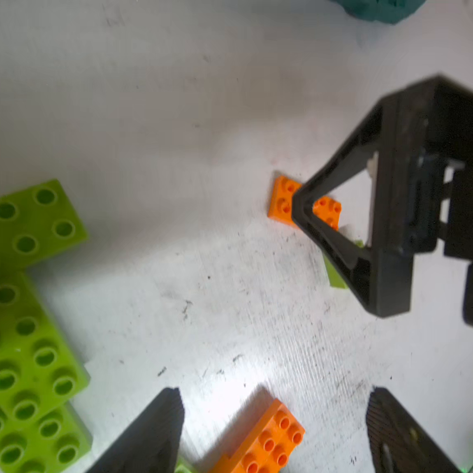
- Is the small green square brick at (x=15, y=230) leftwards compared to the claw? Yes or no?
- Yes.
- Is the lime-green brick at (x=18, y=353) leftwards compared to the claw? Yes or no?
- Yes.
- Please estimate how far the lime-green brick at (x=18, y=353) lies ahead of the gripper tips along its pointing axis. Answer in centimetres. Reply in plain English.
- Ignoring sideways offset, the lime-green brick at (x=18, y=353) is ahead of the fingertips along the approach axis by 3.0 centimetres.
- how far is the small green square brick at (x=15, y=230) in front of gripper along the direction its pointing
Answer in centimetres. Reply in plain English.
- For the fingertips to be even with the small green square brick at (x=15, y=230), the arm must advance 5.4 centimetres.
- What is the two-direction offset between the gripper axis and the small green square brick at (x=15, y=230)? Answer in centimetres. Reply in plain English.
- To line the gripper up with the small green square brick at (x=15, y=230) in its own frame, it should move 12.0 centimetres to the left and 3.7 centimetres up.
